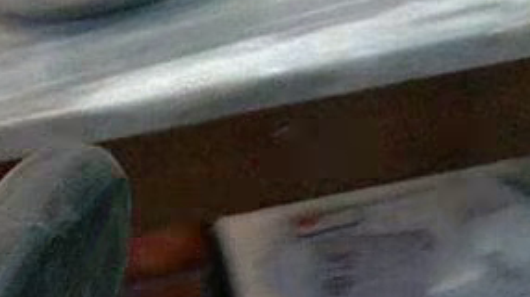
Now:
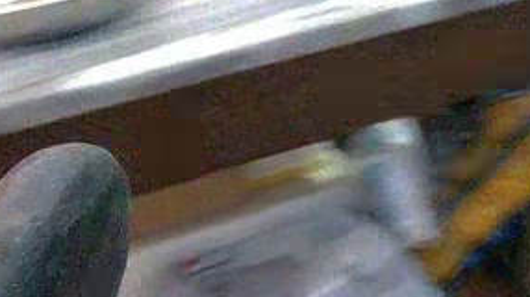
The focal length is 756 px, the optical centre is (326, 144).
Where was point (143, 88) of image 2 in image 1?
[183, 111]
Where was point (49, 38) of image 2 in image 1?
[89, 10]
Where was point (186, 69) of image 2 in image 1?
[245, 90]
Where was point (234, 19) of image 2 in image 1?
[336, 6]
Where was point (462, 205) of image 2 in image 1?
out of view
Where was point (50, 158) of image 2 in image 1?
on the gripper
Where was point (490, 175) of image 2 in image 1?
out of view
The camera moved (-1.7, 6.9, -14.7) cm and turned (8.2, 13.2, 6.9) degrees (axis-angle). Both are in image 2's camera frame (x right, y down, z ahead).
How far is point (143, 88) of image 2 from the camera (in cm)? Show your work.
Match in image 1: (183, 111)
Lens distortion: small
Corrected for the turn = (183, 111) rotated by (-8.2, -13.2, -6.9) degrees = (-7, 251)
Disparity in y = 251 - 88 = 163 px
Pixels from centre = 251 - 144 = 107 px
Depth = (focal length * move down - pixels from centre * move ahead) / disparity = (756 * 6.9 - 107 * (-14.7)) / 163 = (5216.4 - (-1572.9)) / 163 = 6789.3 / 163 = 41.7 cm
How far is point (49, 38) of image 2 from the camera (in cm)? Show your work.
Match in image 1: (89, 10)
Lens distortion: small
Corrected for the turn = (89, 10) rotated by (-8.2, -13.2, -6.9) degrees = (-126, 155)
Disparity in x = -126 - 49 = -175 px
Pixels from centre = -126 - 326 = -452 px
Depth = (focal length * move right - pixels from centre * move ahead) / disparity = (756 * (-1.7) - (-452) * (-14.7)) / (-175) = (-1285.2 - 6644.4) / (-175) = -7929.6 / (-175) = 45.3 cm
